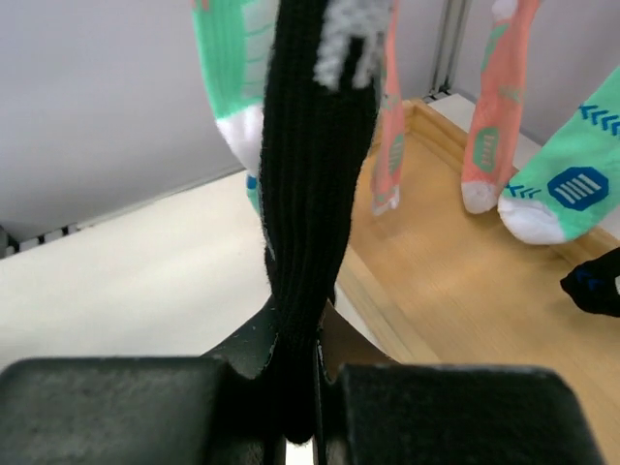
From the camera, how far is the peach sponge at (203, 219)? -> The camera can't see the peach sponge from here.
Let me know the depth of the surface at (272, 207). -> From the lens, the surface at (272, 207) is about 7.0 cm away.
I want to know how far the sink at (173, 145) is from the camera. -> I can't see the sink here.
